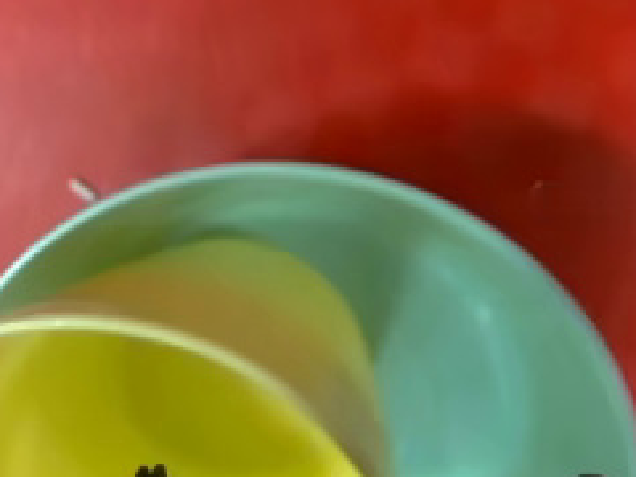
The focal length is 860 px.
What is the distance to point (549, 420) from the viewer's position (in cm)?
17.6

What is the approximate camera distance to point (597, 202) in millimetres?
174

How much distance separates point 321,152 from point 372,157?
0.010m

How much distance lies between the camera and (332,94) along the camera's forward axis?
0.575 ft

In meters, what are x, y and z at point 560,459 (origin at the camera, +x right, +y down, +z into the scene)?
(0.050, 0.045, 0.174)

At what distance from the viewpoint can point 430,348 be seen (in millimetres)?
183

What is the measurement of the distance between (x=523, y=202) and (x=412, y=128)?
0.028m

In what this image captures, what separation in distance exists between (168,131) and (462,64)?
0.062 metres

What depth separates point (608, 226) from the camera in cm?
17.5

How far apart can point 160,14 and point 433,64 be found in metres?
0.056

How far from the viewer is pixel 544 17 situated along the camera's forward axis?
0.167 meters

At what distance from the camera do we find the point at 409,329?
0.183 metres

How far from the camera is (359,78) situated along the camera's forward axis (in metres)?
0.174

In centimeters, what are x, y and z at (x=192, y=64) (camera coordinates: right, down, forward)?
(-2.5, -3.6, 17.7)

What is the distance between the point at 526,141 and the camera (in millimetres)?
173

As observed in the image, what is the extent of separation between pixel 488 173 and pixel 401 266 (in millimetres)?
26

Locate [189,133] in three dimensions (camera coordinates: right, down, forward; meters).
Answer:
(-0.026, -0.022, 0.181)

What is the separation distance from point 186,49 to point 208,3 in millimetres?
10
